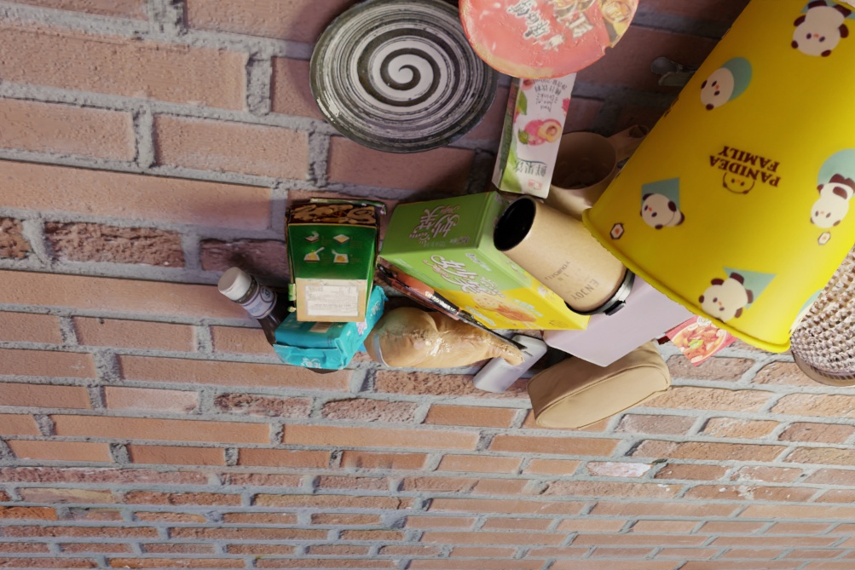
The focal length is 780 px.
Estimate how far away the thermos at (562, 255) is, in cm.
79.0
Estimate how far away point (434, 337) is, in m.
0.995
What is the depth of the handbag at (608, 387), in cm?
114.7
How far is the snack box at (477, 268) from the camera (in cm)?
89.5
